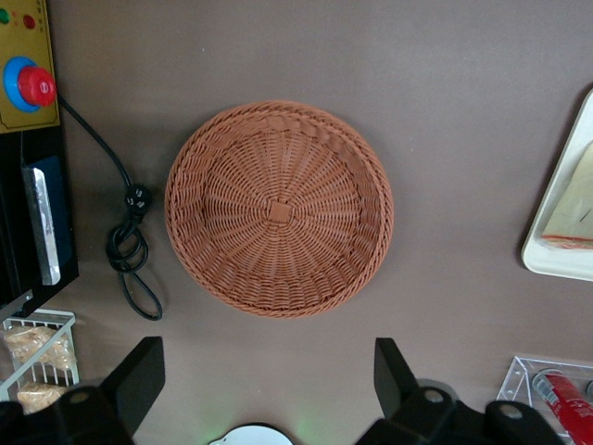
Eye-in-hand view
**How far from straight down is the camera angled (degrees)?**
21 deg

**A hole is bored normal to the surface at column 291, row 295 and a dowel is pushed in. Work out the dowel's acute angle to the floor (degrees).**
39 deg

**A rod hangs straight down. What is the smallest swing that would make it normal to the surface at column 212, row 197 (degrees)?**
1 deg

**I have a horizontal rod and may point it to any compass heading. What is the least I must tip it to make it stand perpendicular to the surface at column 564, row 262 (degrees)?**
89 deg

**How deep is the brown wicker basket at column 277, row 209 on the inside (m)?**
0.04 m

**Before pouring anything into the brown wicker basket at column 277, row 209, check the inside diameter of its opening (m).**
0.28 m

